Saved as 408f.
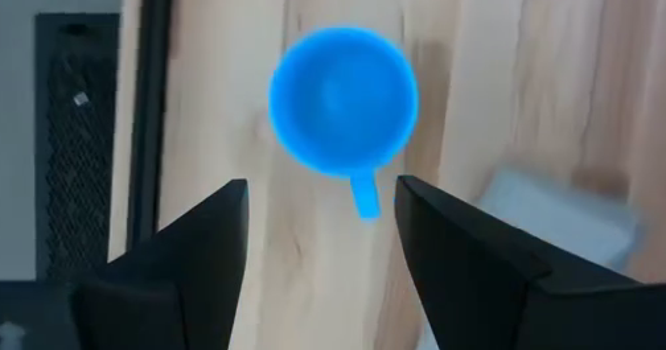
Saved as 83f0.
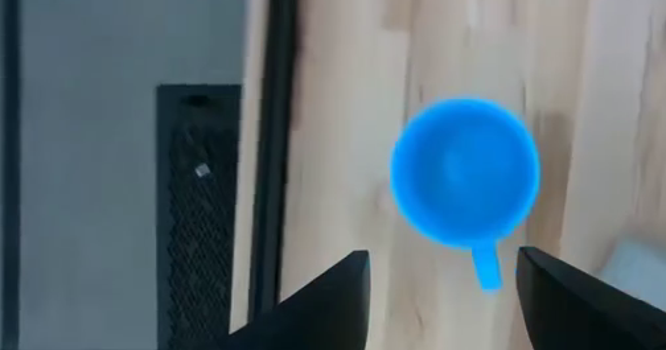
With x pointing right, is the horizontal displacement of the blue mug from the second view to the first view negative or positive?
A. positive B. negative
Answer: B.
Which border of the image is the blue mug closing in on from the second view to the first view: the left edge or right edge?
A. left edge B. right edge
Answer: A.
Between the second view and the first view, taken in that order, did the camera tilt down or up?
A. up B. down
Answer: B.
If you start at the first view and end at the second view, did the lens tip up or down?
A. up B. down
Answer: A.
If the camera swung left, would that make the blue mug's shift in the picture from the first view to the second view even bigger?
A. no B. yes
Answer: B.
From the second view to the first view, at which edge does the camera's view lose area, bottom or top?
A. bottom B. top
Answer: B.
